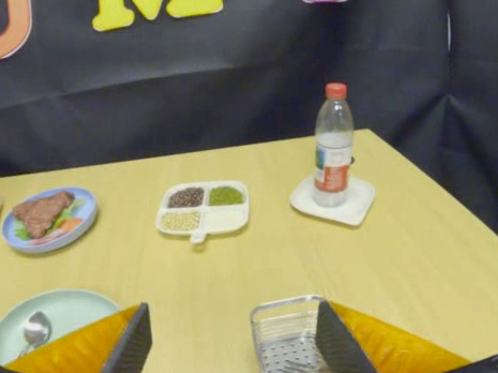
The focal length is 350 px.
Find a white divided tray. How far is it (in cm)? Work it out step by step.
Pixel: (202, 208)
Endpoints: (157, 216), (249, 209)
Span in pixels = √((249 - 157)² + (216 - 209)²) = 92 px
True span ≈ 15.9 cm
Depth = focal length · true span / span in pixels = 350 · 15.9 / 92 = 60.5 cm
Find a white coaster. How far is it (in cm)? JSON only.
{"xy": [334, 202], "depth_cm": 56.2}
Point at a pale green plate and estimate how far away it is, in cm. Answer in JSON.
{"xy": [70, 309], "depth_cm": 37.6}
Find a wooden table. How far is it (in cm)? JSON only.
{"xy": [402, 259], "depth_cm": 43.3}
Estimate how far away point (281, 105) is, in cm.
98.3
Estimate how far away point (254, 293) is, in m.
0.413
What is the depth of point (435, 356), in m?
0.081
